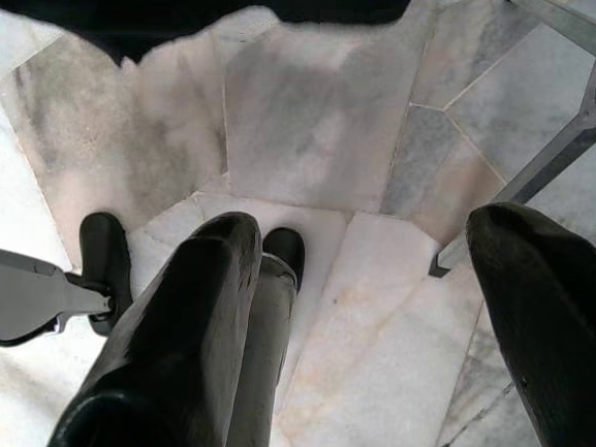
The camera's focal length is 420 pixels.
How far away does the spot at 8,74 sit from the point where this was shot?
Around 24.8 in.

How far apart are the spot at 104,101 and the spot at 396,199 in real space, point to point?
I'd say 18.1 in.

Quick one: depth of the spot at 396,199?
The depth is 24.4 in.

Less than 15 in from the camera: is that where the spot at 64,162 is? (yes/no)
no

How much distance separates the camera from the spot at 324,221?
Around 24.7 in.

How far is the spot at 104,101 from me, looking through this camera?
Depth: 24.8 in.

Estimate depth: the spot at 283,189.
Looks like 24.6 in.

